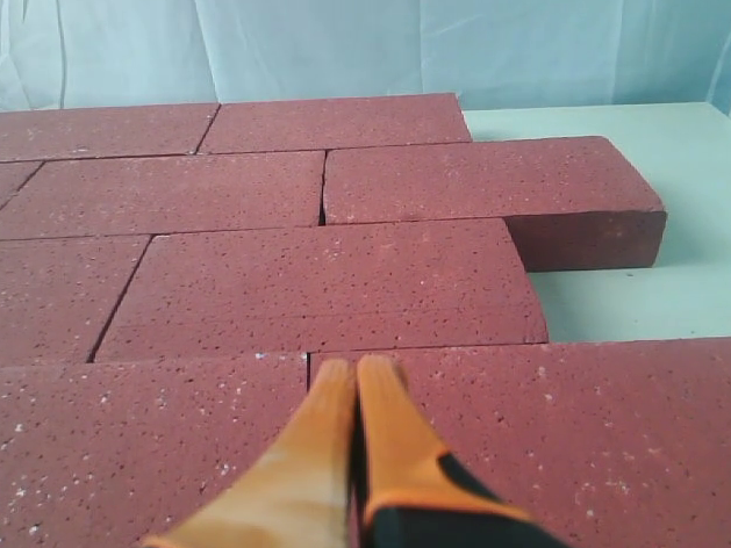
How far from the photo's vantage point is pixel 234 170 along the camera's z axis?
0.459m

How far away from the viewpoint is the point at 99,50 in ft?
2.117

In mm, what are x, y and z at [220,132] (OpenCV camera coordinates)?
(-132, -128, 516)

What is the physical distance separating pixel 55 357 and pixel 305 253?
5.83 inches

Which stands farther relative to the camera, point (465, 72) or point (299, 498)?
point (465, 72)

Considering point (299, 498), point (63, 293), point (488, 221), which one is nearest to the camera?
point (299, 498)

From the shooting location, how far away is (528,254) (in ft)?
1.341

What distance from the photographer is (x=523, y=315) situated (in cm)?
31.1

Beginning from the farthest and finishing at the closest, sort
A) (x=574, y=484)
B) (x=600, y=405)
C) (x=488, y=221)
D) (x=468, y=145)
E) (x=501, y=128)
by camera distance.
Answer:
(x=501, y=128), (x=468, y=145), (x=488, y=221), (x=600, y=405), (x=574, y=484)

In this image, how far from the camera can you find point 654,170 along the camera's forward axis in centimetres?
53.1

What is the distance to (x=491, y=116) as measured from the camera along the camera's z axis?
25.31 inches

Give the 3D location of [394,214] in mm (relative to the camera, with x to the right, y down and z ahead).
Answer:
(20, -42, 396)

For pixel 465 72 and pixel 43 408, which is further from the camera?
pixel 465 72

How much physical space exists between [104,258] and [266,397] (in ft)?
0.560

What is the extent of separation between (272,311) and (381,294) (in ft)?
0.205

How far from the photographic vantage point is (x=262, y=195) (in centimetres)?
42.5

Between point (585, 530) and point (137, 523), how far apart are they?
17.0 cm

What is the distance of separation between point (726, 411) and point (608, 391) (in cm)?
4.9

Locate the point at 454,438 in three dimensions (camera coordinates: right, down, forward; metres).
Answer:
(0.039, 0.071, 0.252)

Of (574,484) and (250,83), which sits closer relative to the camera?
(574,484)

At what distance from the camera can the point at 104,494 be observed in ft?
0.783

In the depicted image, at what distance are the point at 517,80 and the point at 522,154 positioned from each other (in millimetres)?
230

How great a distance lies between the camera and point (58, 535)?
0.226 meters
